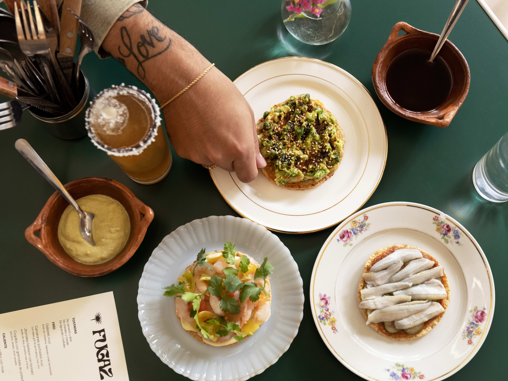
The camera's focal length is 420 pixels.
To fit around the metal utensil holder at pixel 69,119, the fingers should spread 8 cm.
For the terracotta bowl at pixel 77,192, the width is 15 cm.
A string stretched from the spoon at pixel 58,186 to the clay cup with dark liquid at pixel 420,77 would measure 49 cm.
The width across the clay cup with dark liquid at pixel 420,77 works out to 12 cm.
Relative to the camera, the metal utensil holder at pixel 69,119 sits at a depth of 52 cm.
Side to side, the width of the amber drink in glass at pixel 130,132 is about 7 cm.
Of the pair the spoon at pixel 58,186 and the clay cup with dark liquid at pixel 420,77, the one farther out is the clay cup with dark liquid.
